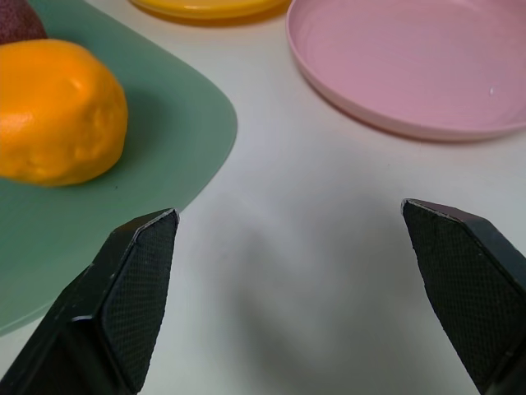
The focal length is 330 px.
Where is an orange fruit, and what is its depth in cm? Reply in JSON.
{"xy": [57, 112], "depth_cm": 13.3}
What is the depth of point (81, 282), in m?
0.062
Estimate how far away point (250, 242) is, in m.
0.163
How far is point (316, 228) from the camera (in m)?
0.168
